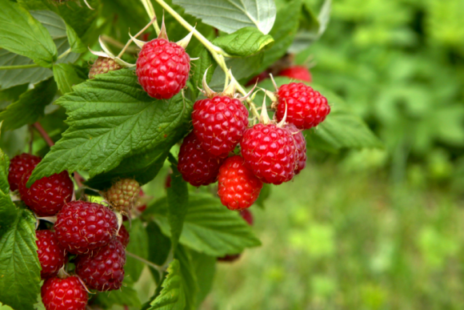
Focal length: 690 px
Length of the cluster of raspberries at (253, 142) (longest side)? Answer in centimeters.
5.5 centimeters
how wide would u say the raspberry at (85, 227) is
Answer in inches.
0.8 inches
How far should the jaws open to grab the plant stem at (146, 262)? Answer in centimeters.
0.2 centimeters
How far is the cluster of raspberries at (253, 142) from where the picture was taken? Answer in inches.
8.9 inches
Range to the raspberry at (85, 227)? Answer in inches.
8.9 inches
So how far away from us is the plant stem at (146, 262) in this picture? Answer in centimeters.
29.6 centimeters
